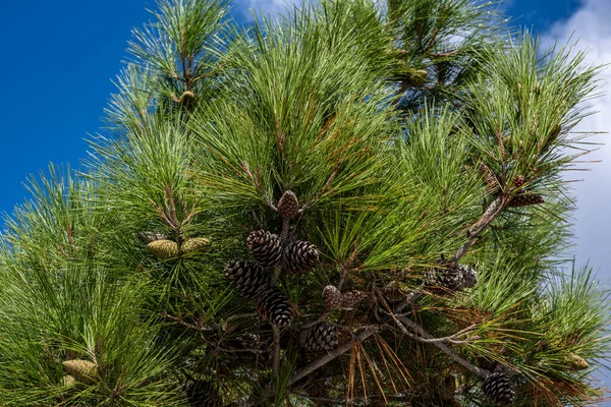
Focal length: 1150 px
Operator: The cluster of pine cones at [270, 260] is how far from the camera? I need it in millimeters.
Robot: about 1879 mm
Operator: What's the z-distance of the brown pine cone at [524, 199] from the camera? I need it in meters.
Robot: about 2.089 m
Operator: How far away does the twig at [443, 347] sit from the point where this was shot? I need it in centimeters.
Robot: about 207.8 cm
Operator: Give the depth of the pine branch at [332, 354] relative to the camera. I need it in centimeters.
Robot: about 203.1 cm
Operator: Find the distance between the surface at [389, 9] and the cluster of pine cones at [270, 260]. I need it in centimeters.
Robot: about 103.0 cm
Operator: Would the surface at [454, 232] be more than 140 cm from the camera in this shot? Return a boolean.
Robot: true
